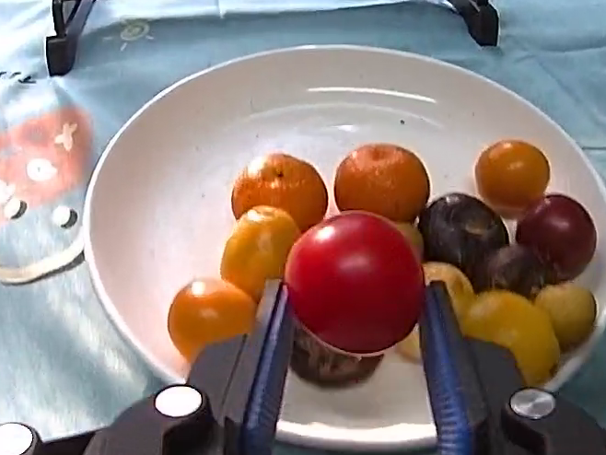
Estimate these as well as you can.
Wider than 5.8 centimeters? I mean the round red tomato at (354, 282).

nope

Depth reading at the white ceramic plate at (169, 157) in centimetres?

approximately 29.4 centimeters

